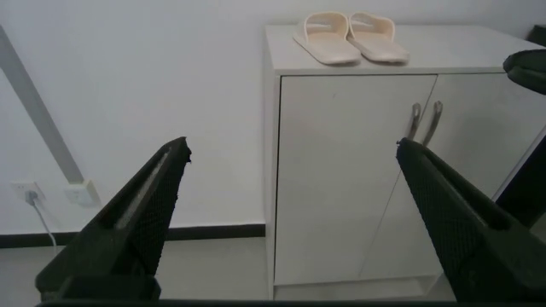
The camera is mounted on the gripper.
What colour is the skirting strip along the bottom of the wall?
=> Black
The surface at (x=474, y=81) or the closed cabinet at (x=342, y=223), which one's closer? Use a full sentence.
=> In the depth comparison of the closed cabinet at (x=342, y=223) and the surface at (x=474, y=81), the closer one is the surface at (x=474, y=81).
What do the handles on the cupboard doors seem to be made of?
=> Metal
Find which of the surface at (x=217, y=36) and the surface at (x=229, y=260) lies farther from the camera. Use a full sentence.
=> From the camera's viewpoint, the farther of the surface at (x=217, y=36) and the surface at (x=229, y=260) is the surface at (x=229, y=260).
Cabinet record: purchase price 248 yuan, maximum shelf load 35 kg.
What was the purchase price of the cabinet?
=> 248 yuan
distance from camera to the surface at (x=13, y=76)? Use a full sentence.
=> The surface at (x=13, y=76) lies at roughly 515 millimeters from the camera.
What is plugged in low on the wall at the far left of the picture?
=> A white plug with a cable
